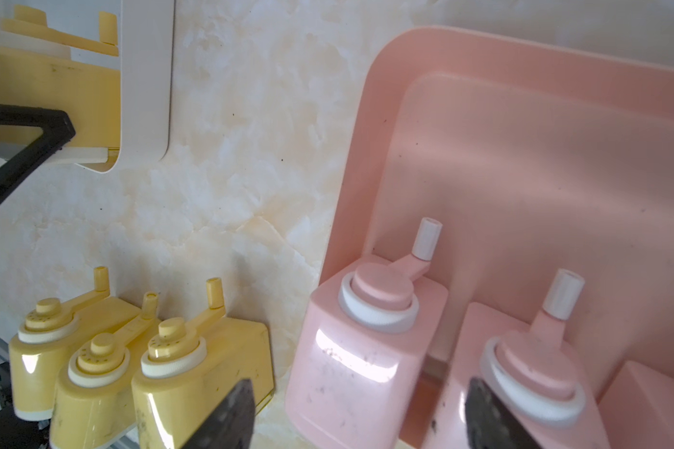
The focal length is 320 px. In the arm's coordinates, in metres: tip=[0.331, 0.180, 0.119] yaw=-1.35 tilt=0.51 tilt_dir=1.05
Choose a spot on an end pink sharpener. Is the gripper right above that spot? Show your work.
End pink sharpener: at (374, 311)
Where the gripper would land: (390, 353)
Offset right in the picture ≈ -0.007 m
Offset up in the picture ≈ 0.013 m
Picture right, in the arm's axes = (cos(yaw), sin(yaw)) = (cos(-1.35), sin(-1.35)) = (0.219, -0.976)
Picture up, in the arm's axes = (-sin(yaw), cos(yaw)) = (0.976, 0.219)
Move = offset right × picture right + offset up × picture up = -0.007 × (0.219, -0.976) + 0.013 × (0.976, 0.219) = (0.011, 0.010) m
Goal = tip + move = (0.331, 0.180) + (0.011, 0.010) = (0.342, 0.190) m
Length of the move = √(0.011² + 0.010²) = 0.015 m
Lined up (within 0.02 m)? 0.015 < 0.02, so yes
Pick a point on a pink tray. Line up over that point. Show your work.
Pink tray: at (650, 177)
Where the gripper would land: (390, 353)
Offset right in the picture ≈ 0.098 m
Offset up in the picture ≈ 0.062 m
Picture right, in the arm's axes = (cos(yaw), sin(yaw)) = (cos(-1.35), sin(-1.35)) = (0.219, -0.976)
Picture up, in the arm's axes = (-sin(yaw), cos(yaw)) = (0.976, 0.219)
Move = offset right × picture right + offset up × picture up = 0.098 × (0.219, -0.976) + 0.062 × (0.976, 0.219) = (0.082, -0.082) m
Goal = tip + move = (0.331, 0.180) + (0.082, -0.082) = (0.413, 0.098) m
Length of the move = √(0.082² + (-0.082)²) = 0.116 m
Lined up before moving (within 0.02 m)? 0.116 ≥ 0.02, so no
